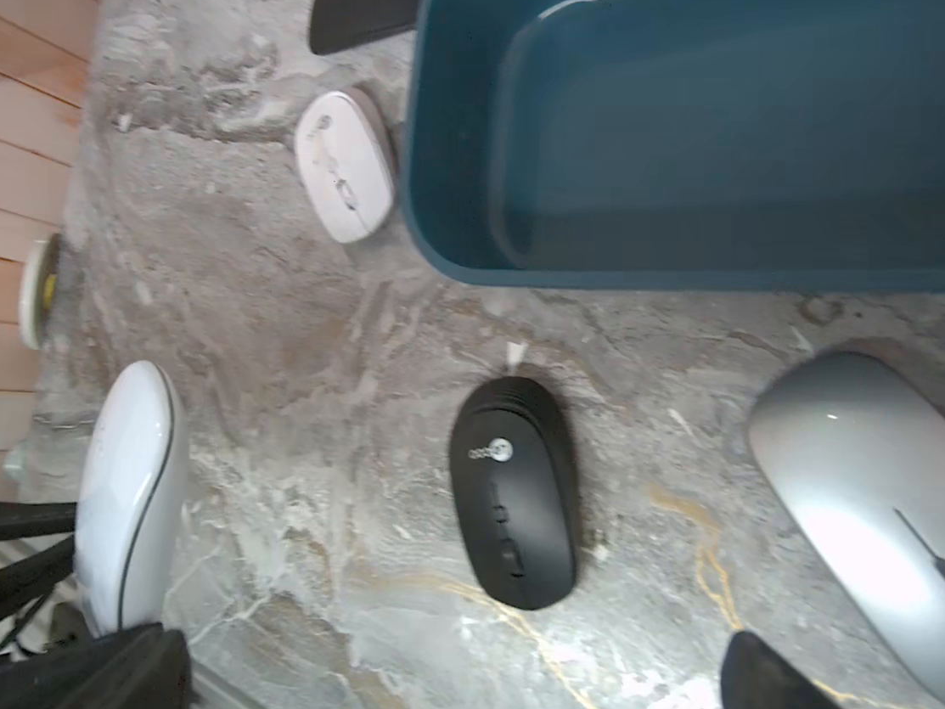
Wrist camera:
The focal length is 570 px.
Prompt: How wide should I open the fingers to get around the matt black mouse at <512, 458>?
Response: 5.7 centimeters

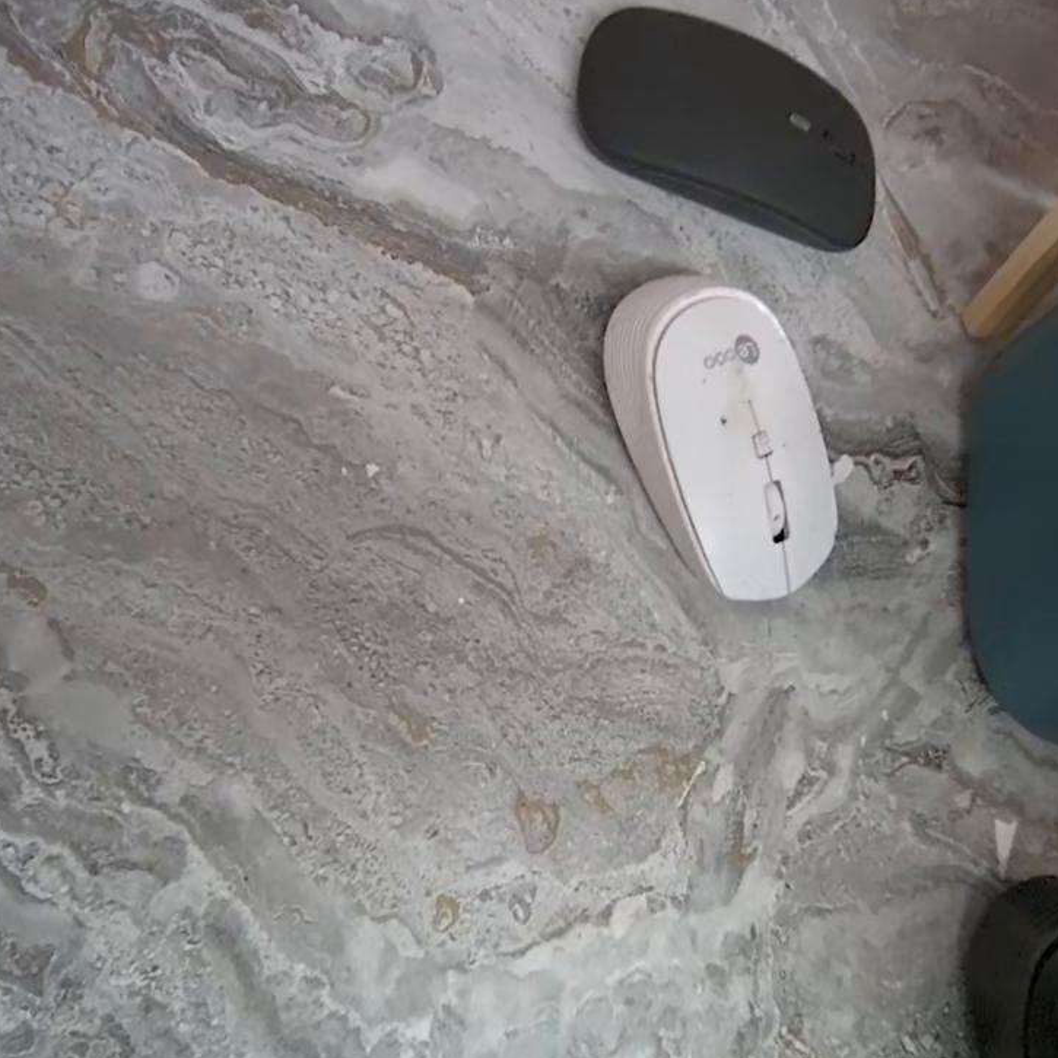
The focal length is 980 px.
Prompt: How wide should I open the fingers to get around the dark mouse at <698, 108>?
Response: 5.8 centimeters

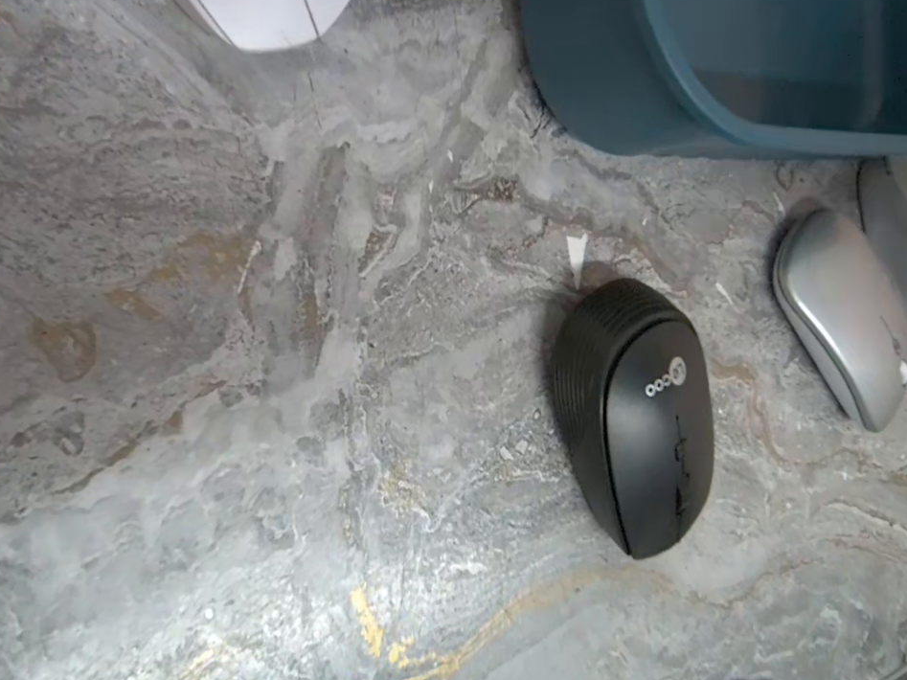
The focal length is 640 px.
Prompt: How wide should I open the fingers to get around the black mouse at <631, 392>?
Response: 5.4 centimeters

